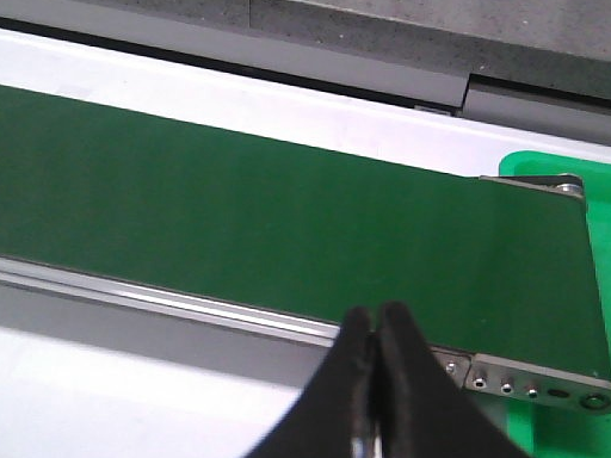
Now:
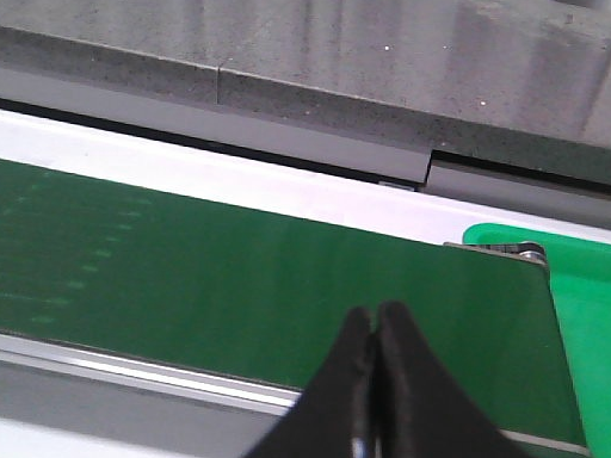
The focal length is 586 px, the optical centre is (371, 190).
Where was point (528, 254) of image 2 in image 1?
[565, 187]
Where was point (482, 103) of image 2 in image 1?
[524, 21]
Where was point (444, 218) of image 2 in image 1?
[481, 144]
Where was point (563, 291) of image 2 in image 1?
[600, 219]
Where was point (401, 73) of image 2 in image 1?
out of view
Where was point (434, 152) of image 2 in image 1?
[472, 75]
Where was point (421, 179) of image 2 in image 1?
[458, 103]
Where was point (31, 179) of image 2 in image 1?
[75, 114]
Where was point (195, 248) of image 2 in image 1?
[235, 183]
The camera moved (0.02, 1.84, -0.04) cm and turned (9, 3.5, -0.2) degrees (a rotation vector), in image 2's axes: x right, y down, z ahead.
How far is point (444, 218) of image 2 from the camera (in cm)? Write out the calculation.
Same point in image 1: (481, 144)
Lens distortion: small
Corrected for the turn = (481, 144) rotated by (-9, -3.5, 0.2) degrees = (444, 237)
Parallax in y = 237 − 218 = 19 px
Pixels from centre = 237 − 190 = 47 px
Depth = (focal length × move down − pixels from centre × move ahead) / parallax = (586 × 1.84 − 47 × (-0.04)) / 19 = (1078.24 − (-1.88)) / 19 = 1080.12 / 19 = 56.8 cm
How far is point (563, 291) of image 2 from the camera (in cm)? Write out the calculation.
Same point in image 1: (600, 219)
Lens distortion: small
Corrected for the turn = (600, 219) rotated by (-9, -3.5, 0.2) degrees = (563, 312)
Parallax in y = 312 − 291 = 21 px
Pixels from centre = 312 − 190 = 122 px
Depth = (focal length × move down − pixels from centre × move ahead) / parallax = (586 × 1.84 − 122 × (-0.04)) / 21 = (1078.24 − (-4.88)) / 21 = 1083.12 / 21 = 51.6 cm
